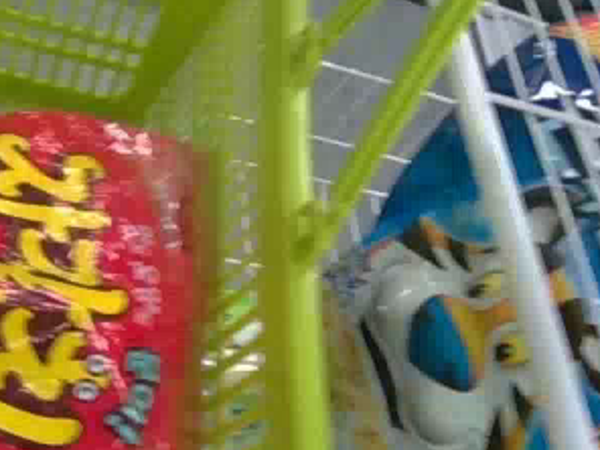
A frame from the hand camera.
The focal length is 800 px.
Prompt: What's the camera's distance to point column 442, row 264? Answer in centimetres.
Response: That's 46.4 cm.

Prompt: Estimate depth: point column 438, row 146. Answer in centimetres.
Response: 49.1 cm.

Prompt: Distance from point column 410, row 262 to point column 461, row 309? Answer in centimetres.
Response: 4.5 cm or so.

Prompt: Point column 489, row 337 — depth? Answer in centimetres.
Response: It's 43.4 cm away.

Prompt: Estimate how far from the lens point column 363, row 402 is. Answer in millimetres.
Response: The camera is 480 mm from point column 363, row 402.

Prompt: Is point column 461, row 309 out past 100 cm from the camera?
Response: Nope.

